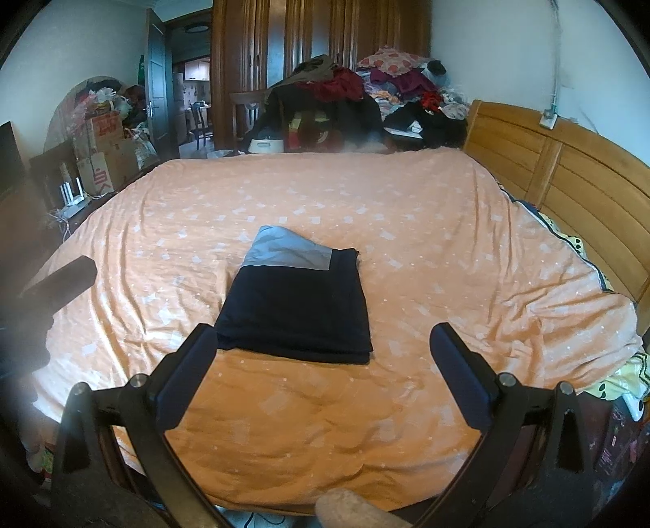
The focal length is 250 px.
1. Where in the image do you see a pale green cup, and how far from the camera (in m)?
I can't tell, because I don't see any pale green cup.
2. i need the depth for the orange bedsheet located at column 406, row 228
0.698m
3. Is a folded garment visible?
yep
